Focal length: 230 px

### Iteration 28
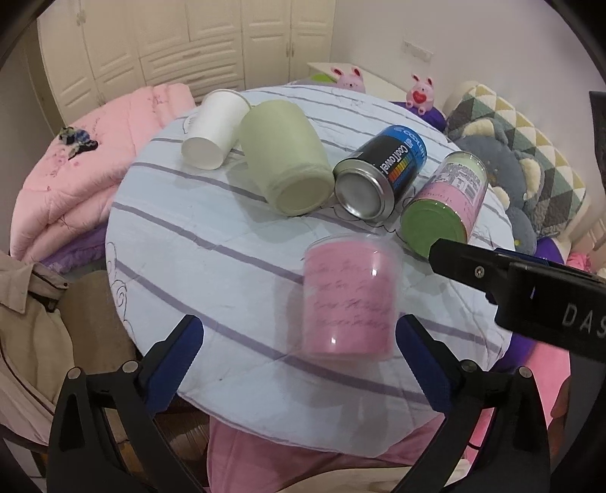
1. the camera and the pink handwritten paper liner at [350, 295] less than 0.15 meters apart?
yes

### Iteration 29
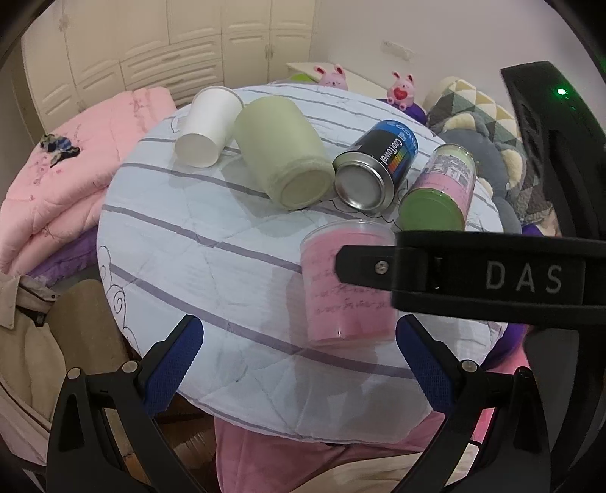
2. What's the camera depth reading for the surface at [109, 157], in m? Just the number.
0.511
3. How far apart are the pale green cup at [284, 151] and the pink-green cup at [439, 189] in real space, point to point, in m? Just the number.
0.130
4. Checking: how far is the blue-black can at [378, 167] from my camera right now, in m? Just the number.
0.173
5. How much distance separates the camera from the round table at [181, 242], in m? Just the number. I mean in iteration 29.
0.182
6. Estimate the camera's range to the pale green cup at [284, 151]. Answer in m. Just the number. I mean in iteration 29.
0.175
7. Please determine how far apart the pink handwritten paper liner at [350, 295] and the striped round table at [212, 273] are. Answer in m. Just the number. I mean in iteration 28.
0.115
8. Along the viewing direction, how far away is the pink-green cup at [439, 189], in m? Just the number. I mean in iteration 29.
0.161
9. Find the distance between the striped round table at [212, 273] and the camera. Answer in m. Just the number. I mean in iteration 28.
0.177
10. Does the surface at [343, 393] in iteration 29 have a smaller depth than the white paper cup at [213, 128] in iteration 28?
yes
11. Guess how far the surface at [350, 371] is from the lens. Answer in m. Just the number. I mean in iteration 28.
0.140
